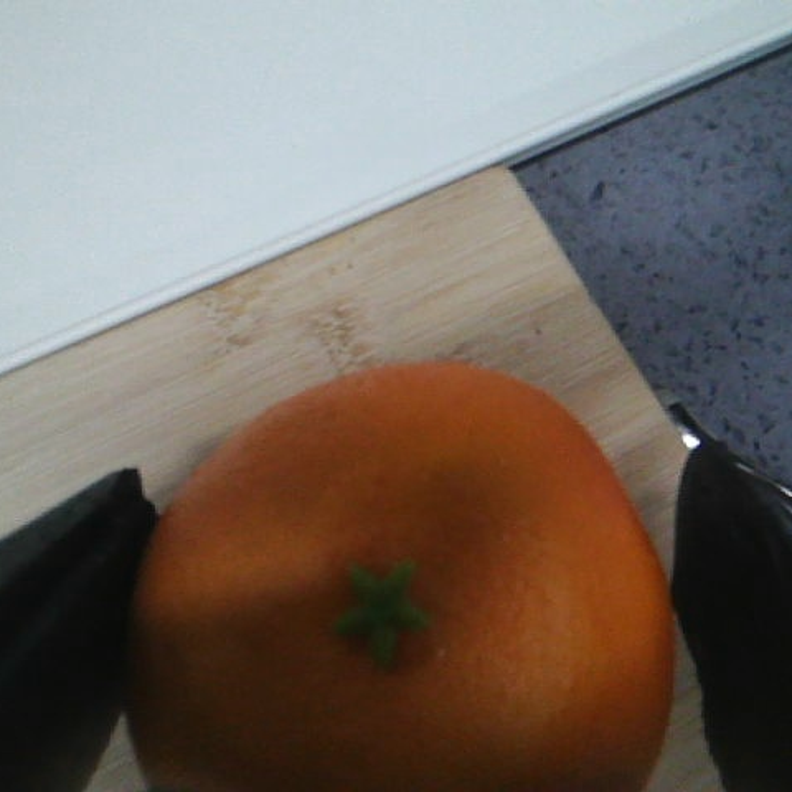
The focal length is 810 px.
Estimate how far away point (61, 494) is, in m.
0.15
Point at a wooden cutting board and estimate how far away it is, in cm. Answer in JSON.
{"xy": [457, 273], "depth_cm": 16.8}
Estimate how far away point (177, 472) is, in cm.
15.1
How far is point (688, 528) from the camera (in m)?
0.11
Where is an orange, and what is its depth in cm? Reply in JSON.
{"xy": [439, 490], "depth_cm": 9.6}
